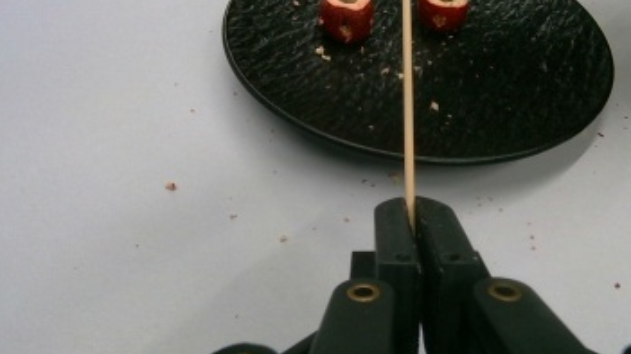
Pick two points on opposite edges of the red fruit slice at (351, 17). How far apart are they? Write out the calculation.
Actual size ≈ 2.8 cm
Edge pixels: (319, 17), (371, 17)
Size in pixels = 371 − 319 = 52 px
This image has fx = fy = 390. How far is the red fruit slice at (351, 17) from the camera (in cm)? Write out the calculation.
Distance = focal length × actual size ÷ size in pixels = 390 × 2.8 ÷ 52 = 21.0 cm
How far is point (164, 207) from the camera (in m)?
0.161
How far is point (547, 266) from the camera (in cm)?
15.6
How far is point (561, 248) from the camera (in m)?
0.162
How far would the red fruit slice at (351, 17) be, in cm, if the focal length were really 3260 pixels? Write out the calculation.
Distance = focal length × actual size ÷ size in pixels = 3260 × 2.8 ÷ 52 = 175.5 cm
